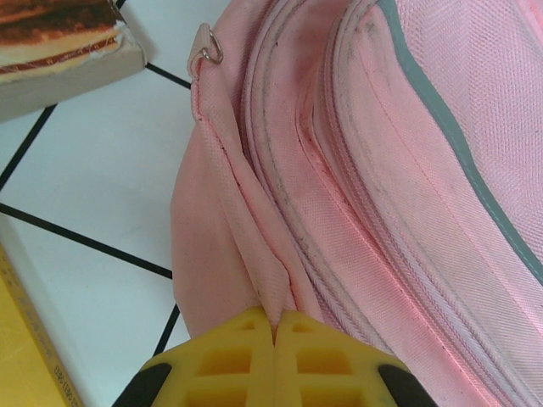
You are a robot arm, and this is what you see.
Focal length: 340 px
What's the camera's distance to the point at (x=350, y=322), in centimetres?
13 cm

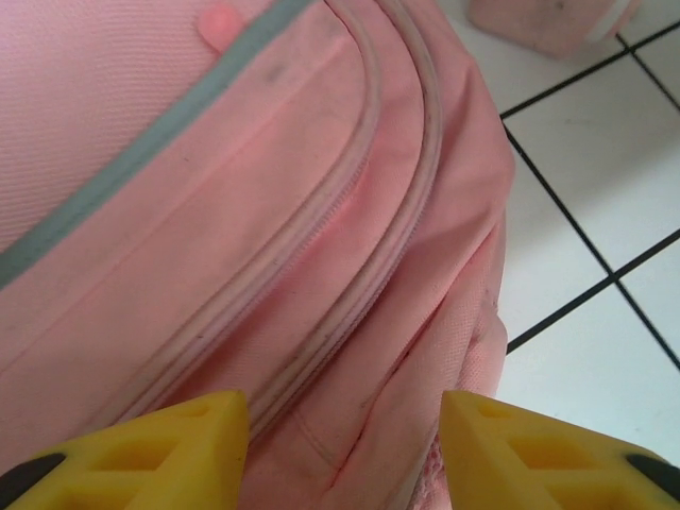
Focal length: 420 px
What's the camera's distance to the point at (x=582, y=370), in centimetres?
19 cm

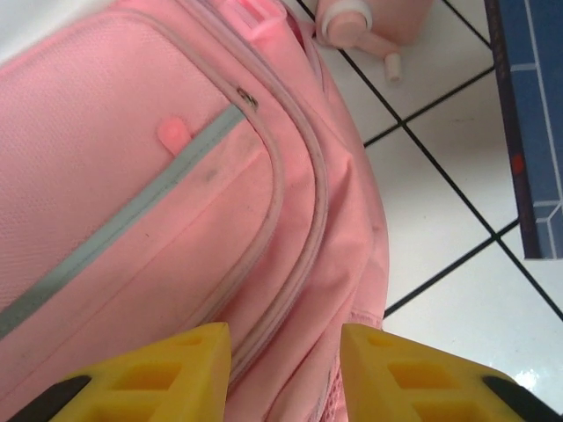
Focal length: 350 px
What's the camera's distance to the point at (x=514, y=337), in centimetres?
21 cm

